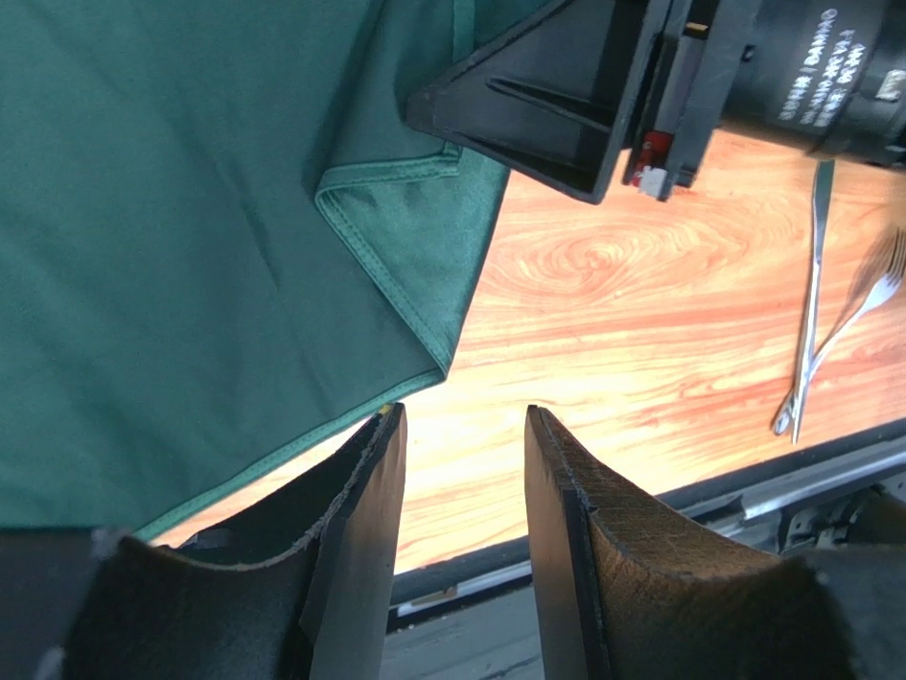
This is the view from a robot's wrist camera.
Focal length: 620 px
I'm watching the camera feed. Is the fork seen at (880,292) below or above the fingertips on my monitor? Above.
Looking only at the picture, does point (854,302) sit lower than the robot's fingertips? No.
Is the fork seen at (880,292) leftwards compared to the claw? No.
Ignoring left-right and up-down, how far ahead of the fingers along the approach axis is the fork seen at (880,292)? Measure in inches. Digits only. 9.3
